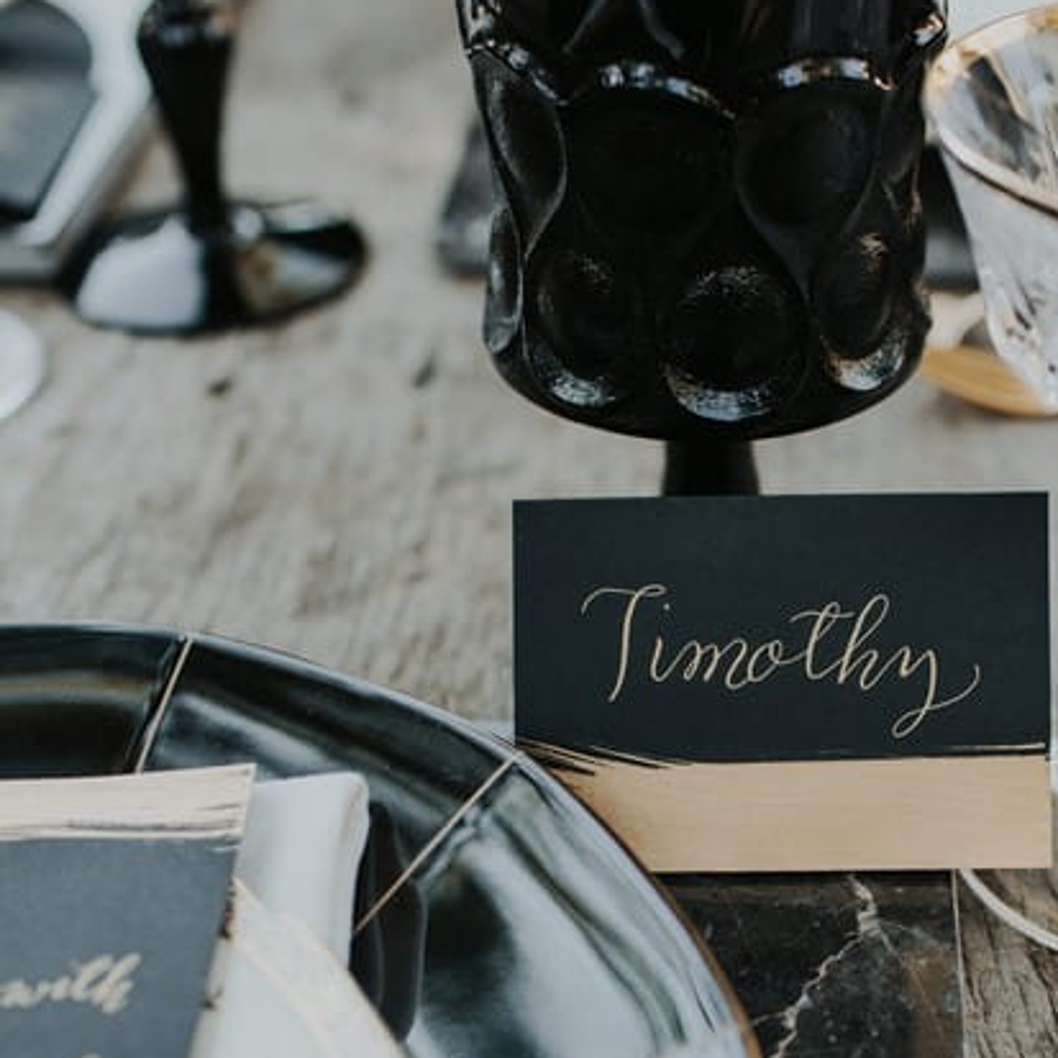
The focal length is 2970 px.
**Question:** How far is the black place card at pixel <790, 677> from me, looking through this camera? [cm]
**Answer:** I'd estimate 48 centimeters.

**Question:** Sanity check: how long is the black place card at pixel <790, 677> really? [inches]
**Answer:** It measures roughly 3 inches.

